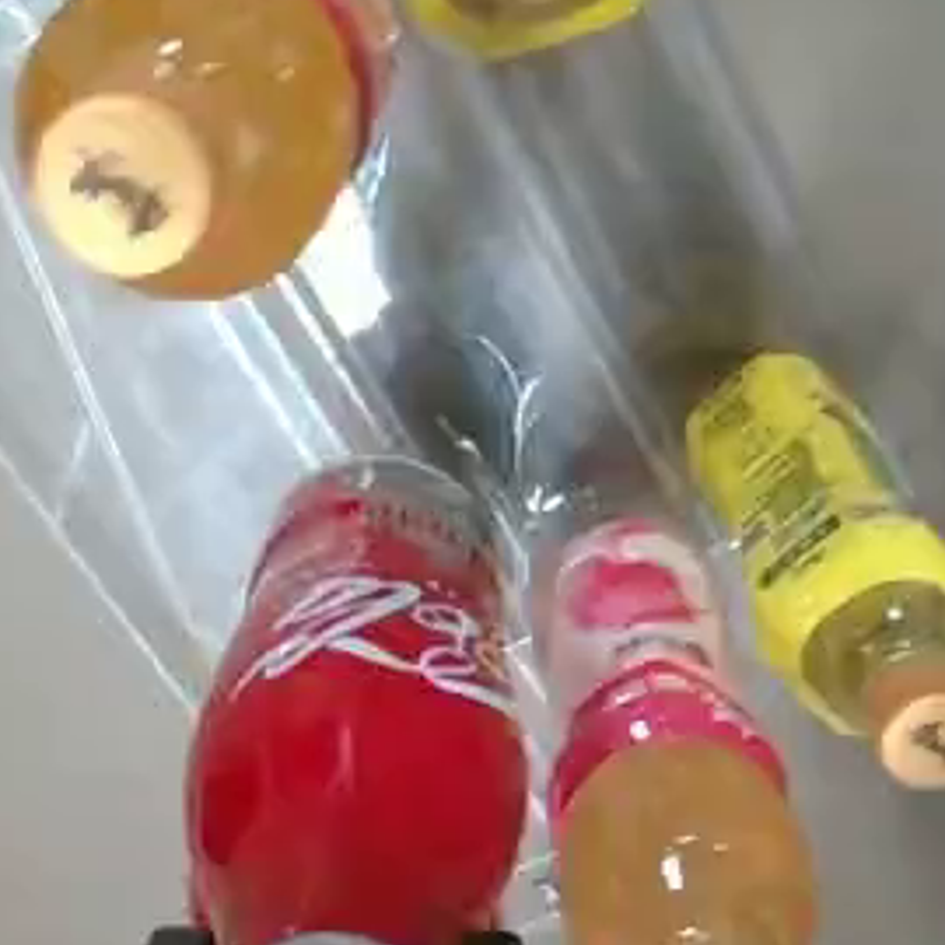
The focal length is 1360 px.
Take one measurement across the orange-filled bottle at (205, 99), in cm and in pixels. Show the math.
Actual size ≈ 6.1 cm
Endpoints: (50, 21), (347, 170)
Size in the image = √((347 - 50)² + (170 - 21)²) = 332 px
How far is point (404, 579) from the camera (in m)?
0.22
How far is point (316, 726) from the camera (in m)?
0.18
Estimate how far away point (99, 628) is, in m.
0.60
